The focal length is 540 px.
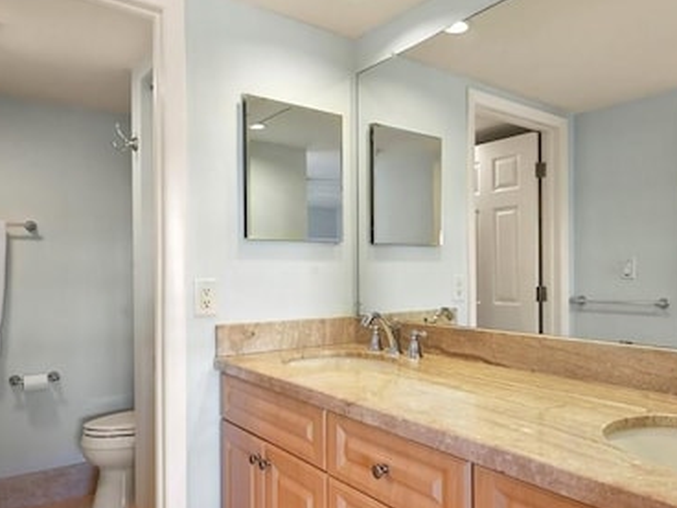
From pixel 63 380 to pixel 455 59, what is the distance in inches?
103

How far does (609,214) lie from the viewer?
1385 millimetres

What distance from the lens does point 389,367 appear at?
1.73 m

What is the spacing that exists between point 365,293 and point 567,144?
989 millimetres

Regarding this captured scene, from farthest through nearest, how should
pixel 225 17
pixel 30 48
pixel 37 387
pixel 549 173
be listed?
pixel 37 387 → pixel 30 48 → pixel 225 17 → pixel 549 173

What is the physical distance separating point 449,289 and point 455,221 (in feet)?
0.81

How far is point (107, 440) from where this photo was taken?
2.67m

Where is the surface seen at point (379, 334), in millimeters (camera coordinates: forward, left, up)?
(1994, -164, -301)

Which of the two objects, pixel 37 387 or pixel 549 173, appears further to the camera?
pixel 37 387

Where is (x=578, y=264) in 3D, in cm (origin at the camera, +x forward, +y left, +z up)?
(144, -68, -3)

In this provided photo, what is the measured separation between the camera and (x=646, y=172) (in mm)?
1299

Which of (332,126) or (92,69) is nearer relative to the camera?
(332,126)

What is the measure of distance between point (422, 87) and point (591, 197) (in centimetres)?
81

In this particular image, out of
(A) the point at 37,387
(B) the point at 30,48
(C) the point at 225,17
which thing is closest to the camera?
(C) the point at 225,17

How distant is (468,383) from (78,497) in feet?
8.44

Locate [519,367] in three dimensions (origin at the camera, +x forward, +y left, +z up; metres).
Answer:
(1.53, -0.55, -0.34)

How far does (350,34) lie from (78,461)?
262 cm

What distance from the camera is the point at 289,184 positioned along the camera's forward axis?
6.62 feet

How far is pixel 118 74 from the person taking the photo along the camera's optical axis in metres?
2.63

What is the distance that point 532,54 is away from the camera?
5.24 ft

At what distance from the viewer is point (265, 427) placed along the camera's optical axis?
156 centimetres

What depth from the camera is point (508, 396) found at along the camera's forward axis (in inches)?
47.1

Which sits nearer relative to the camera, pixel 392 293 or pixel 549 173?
pixel 549 173
